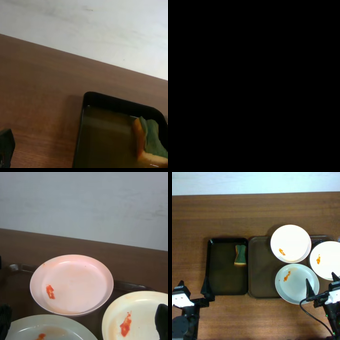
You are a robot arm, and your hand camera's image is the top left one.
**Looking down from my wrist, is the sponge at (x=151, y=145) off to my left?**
No

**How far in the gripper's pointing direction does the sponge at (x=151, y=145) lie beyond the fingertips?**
14.2 centimetres

